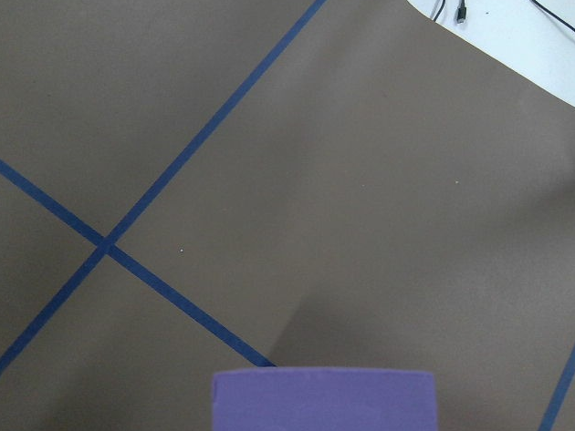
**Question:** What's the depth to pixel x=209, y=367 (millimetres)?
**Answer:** 351 millimetres

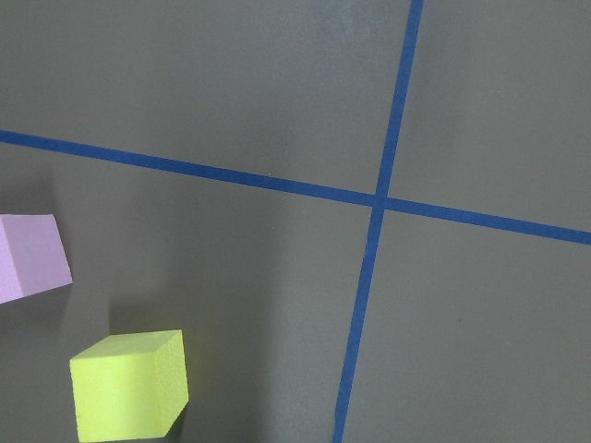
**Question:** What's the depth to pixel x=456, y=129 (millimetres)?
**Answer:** 352 millimetres

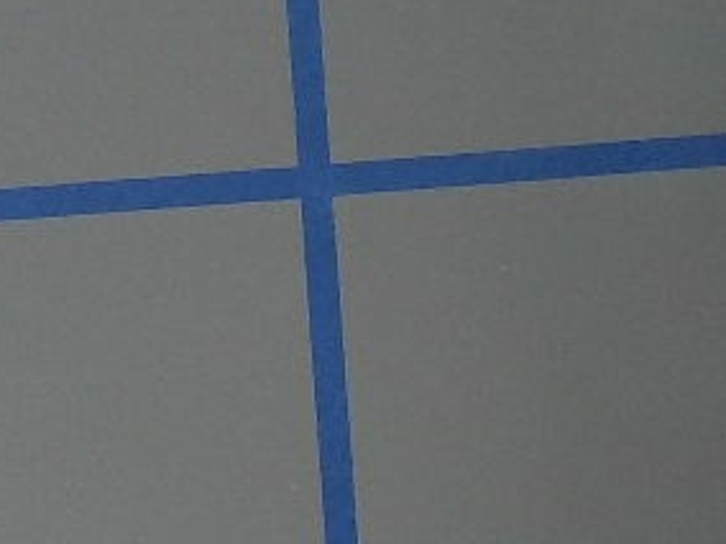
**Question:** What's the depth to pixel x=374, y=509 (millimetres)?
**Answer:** 365 millimetres

